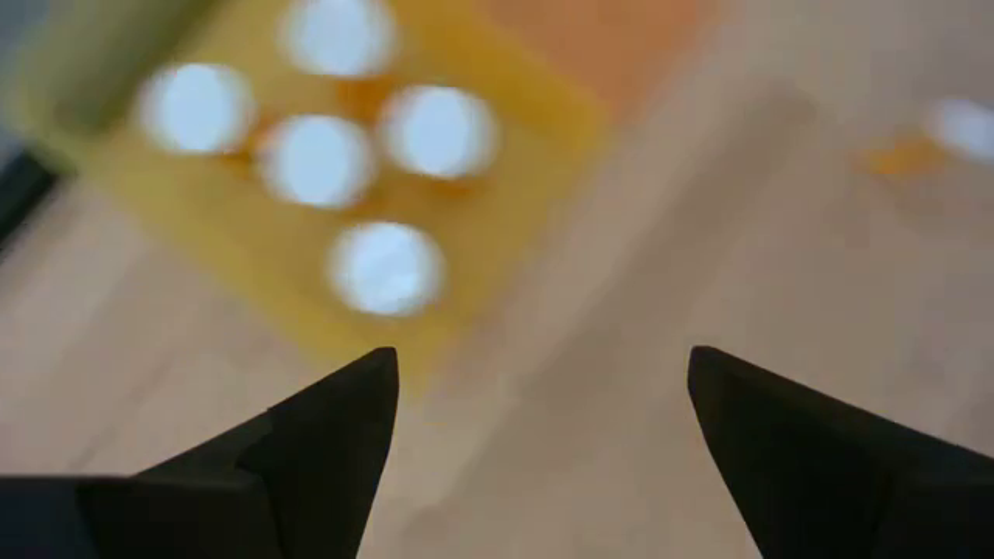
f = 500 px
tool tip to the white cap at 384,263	14.8 cm.
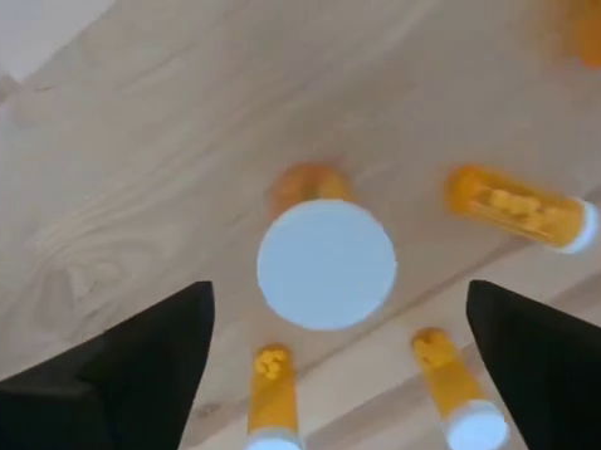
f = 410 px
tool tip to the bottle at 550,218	12.5 cm.
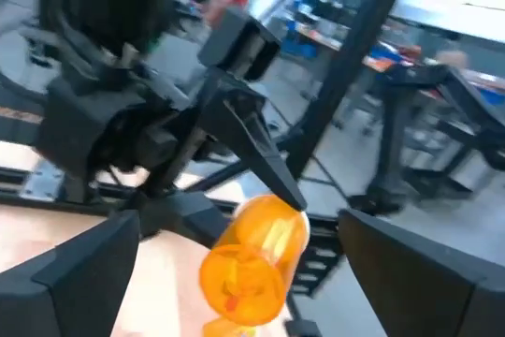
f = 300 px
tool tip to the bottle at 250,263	3.3 cm.
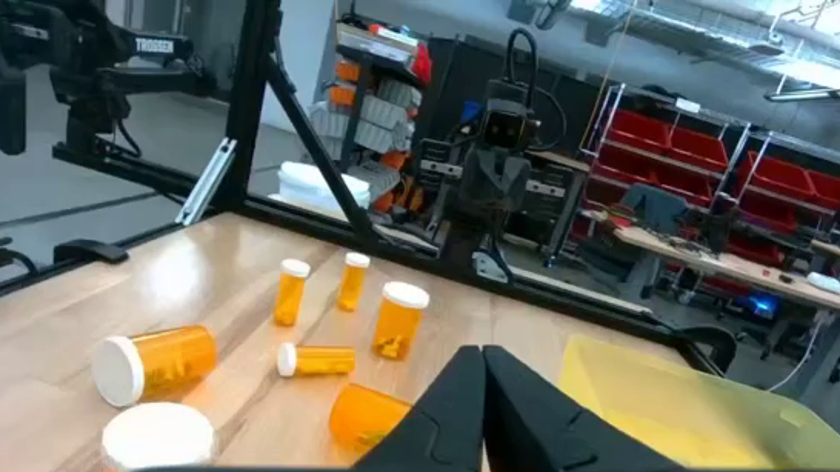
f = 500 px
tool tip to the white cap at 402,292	36.4 cm.
